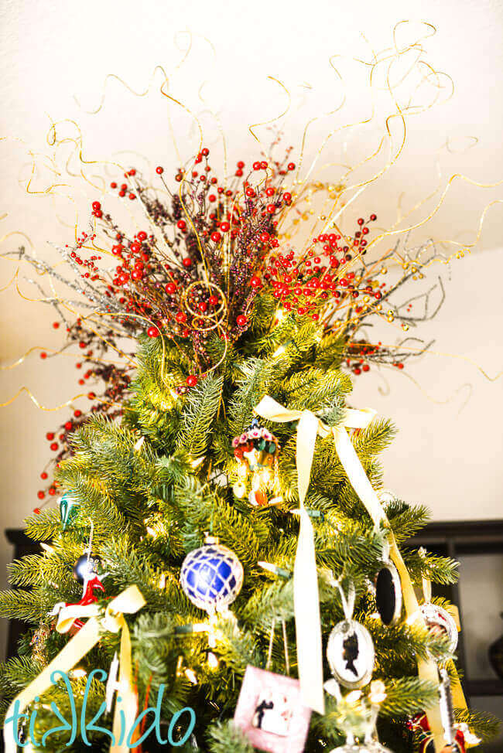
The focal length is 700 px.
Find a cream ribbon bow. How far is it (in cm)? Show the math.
Pixel: (303, 555)
Edge pixels: (294, 411), (315, 710)
Apparent size = sqrt((315 - 294)^2 + (710 - 411)^2) = 300 px
Physical size ≈ 32.2 cm
Depth = focal length * physical size / apparent size = 700 * 32.2 / 300 = 75.1 cm
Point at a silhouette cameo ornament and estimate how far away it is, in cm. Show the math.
Pixel: (350, 647)
Edge pixels: (338, 581), (354, 689)
Apparent size = sqrt((354 - 338)^2 + (689 - 581)^2) = 109 px
Physical size ≈ 11.7 cm
Depth = focal length * physical size / apparent size = 700 * 11.7 / 109 = 75.1 cm
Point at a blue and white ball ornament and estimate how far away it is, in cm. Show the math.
Pixel: (211, 577)
Edge pixels: (211, 543), (211, 612)
Apparent size = 612 - 543 = 69 px
Physical size ≈ 7.6 cm
Depth = focal length * physical size / apparent size = 700 * 7.6 / 69 = 77.1 cm
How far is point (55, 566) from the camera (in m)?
0.961
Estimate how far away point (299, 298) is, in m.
1.068
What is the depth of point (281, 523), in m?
0.978
